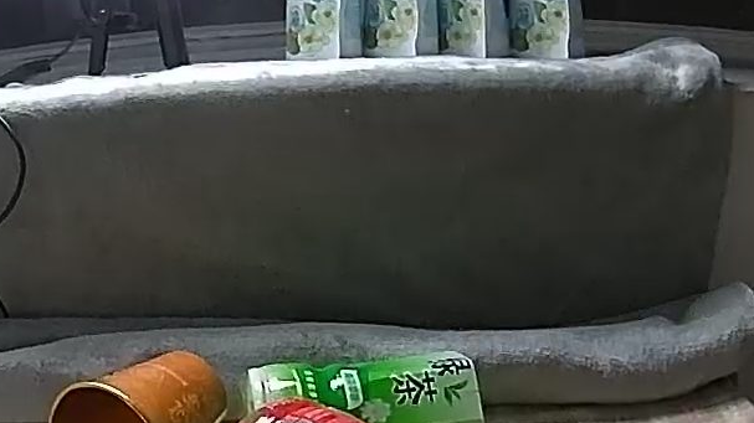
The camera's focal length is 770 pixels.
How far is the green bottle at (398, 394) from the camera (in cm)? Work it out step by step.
Actual size ≈ 10.6 cm
Edge pixels: (276, 364), (482, 415)
Size in the image = √((482 − 276)² + (415 − 364)²) = 212 px
Depth = focal length × actual size ÷ size in the image = 770 × 10.6 ÷ 212 = 38.5 cm
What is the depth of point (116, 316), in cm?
49.1
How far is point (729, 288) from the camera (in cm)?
43.6
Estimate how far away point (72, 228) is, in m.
0.47
